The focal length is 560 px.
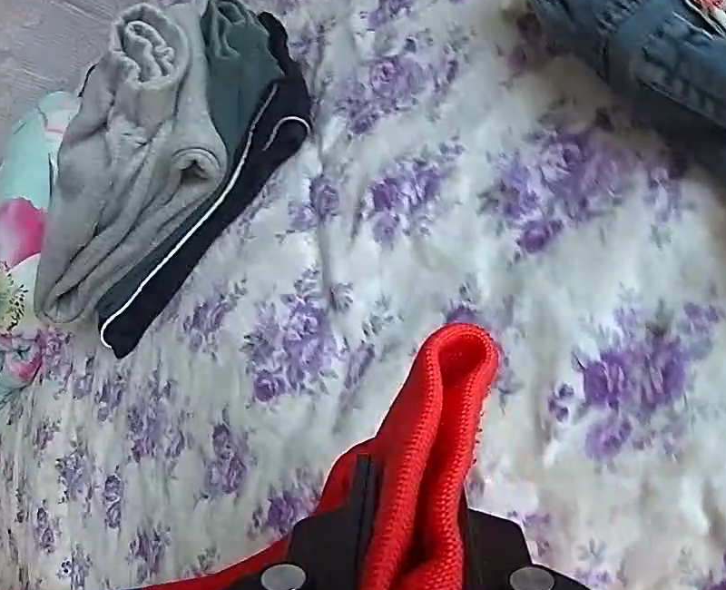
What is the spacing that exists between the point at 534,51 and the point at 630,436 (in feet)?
0.656

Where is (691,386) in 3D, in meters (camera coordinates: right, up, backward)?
(0.105, -0.028, -0.155)

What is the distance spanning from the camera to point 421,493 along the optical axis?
0.314 ft

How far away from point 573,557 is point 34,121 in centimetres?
87.0

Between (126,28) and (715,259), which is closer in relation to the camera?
(715,259)

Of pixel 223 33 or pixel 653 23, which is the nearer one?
pixel 653 23

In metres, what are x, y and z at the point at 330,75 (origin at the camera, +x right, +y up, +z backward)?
(-0.025, 0.159, -0.382)

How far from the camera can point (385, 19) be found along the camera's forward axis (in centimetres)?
36.6

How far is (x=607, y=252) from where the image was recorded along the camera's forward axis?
0.193 meters

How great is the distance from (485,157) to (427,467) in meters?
0.191

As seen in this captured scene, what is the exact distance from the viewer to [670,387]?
161mm

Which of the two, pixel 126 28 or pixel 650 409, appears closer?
pixel 650 409

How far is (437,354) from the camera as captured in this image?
11.7 cm

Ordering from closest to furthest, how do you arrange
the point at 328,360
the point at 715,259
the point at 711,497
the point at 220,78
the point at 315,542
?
the point at 315,542 < the point at 711,497 < the point at 715,259 < the point at 328,360 < the point at 220,78

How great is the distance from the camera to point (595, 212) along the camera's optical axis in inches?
8.03

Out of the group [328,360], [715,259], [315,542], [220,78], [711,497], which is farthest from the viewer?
[220,78]

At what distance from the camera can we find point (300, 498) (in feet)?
0.822

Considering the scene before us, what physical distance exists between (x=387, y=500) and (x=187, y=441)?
0.274 meters

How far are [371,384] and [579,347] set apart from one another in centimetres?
10.0

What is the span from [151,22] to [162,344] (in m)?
0.242

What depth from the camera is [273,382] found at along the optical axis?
0.968ft

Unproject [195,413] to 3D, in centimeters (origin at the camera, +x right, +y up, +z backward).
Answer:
(-10.7, -7.4, -33.8)

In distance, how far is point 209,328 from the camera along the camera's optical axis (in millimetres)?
354
